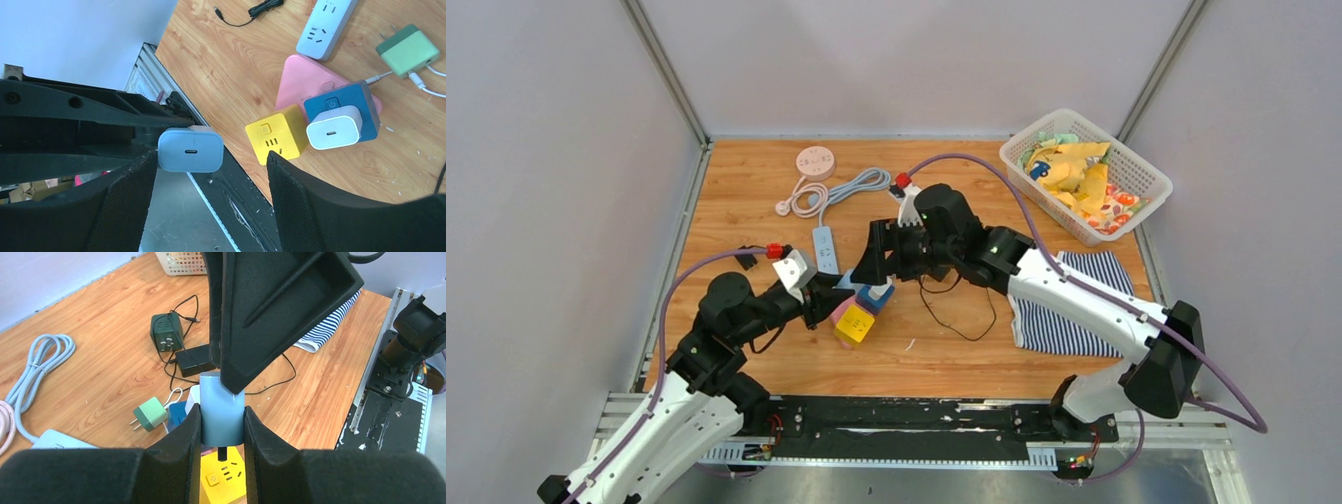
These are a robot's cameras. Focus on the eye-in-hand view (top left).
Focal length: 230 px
Is the plug located at [191, 150] further left than the gripper is?
1: No 2: Yes
=> 2: Yes
In this wrist-cam shot, is the yellow cube located at [276, 134] on the left or the right side of the fingers?
1: left 2: right
=> 2: right
Identify whether the white charger located at [334, 127] is left or right of the gripper in the image.
1: right 2: left
=> 1: right
Question for the scene: gripper goes 31 cm ahead in its facing direction — is the pink socket located at [302, 81] still beyond it?
1: No 2: Yes
=> 1: No
How far must the jaws travel forward to reach the level of the white charger located at [334, 127]?
1: 4.8 cm 2: 7.4 cm
=> 1: 4.8 cm
How far left or right should I steer the arm to line up with the pink socket located at [302, 81]?
1: 11.7 cm to the right 2: 11.7 cm to the left
=> 1: 11.7 cm to the right
Which way is the blue socket cube located at [356, 97] from the fingertips, left or right, and how far?
1: 14.0 cm to the left 2: 14.0 cm to the right
=> 2: 14.0 cm to the right
